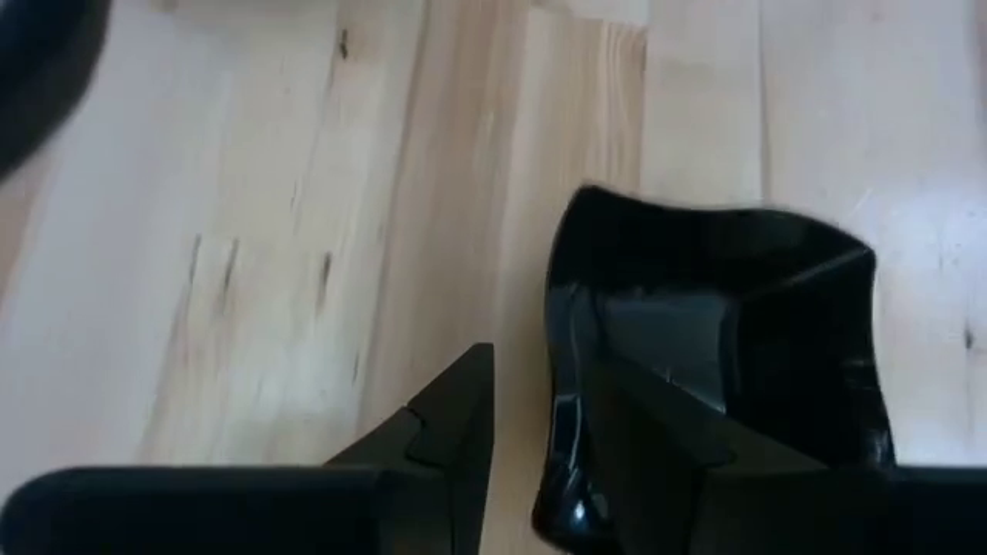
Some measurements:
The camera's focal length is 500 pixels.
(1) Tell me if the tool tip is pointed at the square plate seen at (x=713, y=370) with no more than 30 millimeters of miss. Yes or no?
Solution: no
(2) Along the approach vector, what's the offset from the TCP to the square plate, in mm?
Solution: 29 millimeters
